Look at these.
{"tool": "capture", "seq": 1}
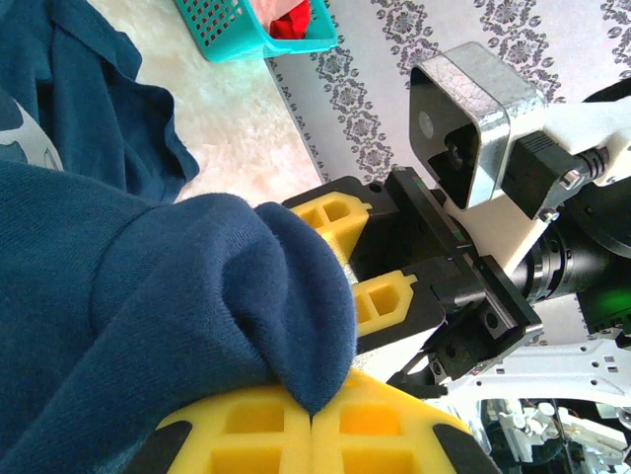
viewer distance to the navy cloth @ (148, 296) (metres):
0.072
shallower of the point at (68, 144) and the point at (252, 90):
point at (68, 144)
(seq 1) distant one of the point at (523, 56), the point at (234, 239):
point at (523, 56)
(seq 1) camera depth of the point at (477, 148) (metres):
0.116
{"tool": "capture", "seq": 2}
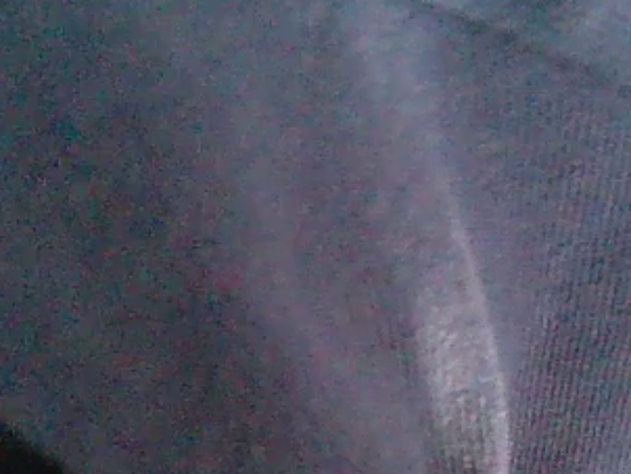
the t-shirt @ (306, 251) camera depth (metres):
0.068
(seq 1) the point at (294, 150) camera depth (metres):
0.624
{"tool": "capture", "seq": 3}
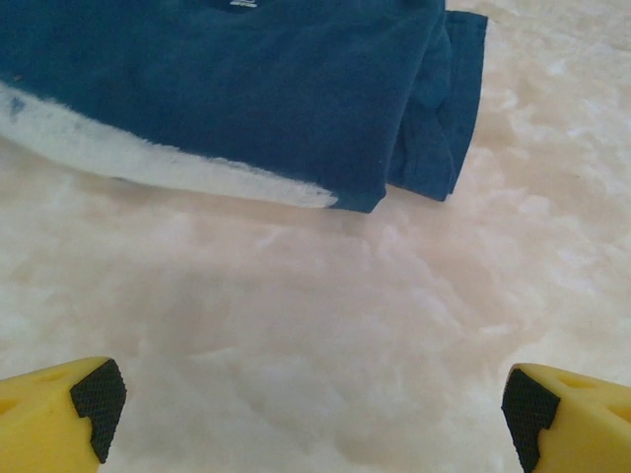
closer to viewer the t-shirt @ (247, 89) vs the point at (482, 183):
t-shirt @ (247, 89)
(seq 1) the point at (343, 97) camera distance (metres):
0.693
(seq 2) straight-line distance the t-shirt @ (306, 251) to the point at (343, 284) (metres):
0.004
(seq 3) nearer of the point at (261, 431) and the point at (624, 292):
point at (261, 431)
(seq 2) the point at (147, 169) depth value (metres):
0.065
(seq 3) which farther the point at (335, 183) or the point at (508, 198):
point at (508, 198)
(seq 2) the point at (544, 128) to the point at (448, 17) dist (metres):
0.015
